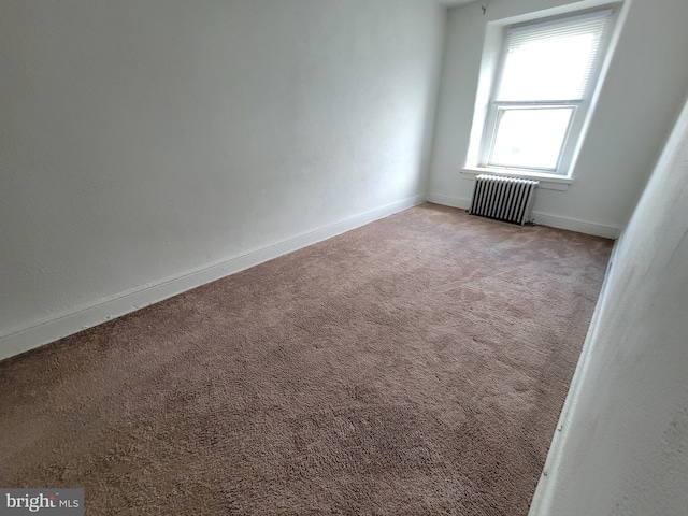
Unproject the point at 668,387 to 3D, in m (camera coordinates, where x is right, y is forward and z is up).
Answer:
(0.42, 0.37, -0.17)

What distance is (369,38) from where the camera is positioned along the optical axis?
108 inches

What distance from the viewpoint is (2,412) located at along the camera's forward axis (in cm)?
118

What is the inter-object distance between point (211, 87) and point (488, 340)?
7.58 ft

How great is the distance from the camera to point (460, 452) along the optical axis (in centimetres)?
107

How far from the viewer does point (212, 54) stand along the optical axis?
180 centimetres

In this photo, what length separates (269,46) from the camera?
2057mm

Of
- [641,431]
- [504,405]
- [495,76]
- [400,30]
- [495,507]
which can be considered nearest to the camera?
[641,431]

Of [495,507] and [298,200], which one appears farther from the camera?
[298,200]

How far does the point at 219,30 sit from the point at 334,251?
1.81 meters

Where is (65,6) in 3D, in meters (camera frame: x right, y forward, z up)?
(-1.26, 1.30, 1.13)

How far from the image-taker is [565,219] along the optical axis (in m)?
3.47

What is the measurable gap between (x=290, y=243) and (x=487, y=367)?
74.4 inches

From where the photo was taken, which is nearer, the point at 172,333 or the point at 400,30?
the point at 172,333

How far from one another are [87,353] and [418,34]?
418 cm

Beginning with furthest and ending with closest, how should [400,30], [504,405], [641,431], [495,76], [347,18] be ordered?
[495,76] → [400,30] → [347,18] → [504,405] → [641,431]

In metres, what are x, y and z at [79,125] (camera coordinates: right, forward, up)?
(-1.32, 1.43, 0.66)

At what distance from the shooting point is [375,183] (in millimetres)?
3504

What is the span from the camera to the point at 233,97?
1977mm

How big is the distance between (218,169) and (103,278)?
0.98m

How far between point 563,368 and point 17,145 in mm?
2805

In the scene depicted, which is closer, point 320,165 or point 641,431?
point 641,431

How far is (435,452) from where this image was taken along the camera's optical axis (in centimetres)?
107
